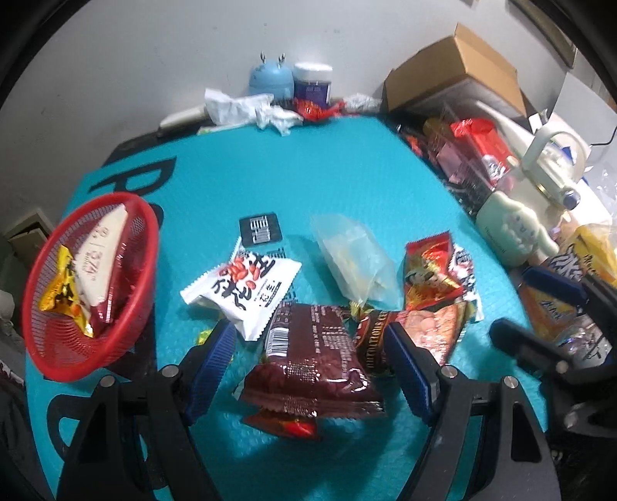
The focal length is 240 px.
closer one (the point at (439, 264), the point at (257, 204)) ... the point at (439, 264)
the teal mat at pixel (347, 174) camera distance ... 28 centimeters
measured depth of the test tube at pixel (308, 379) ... no test tube in view
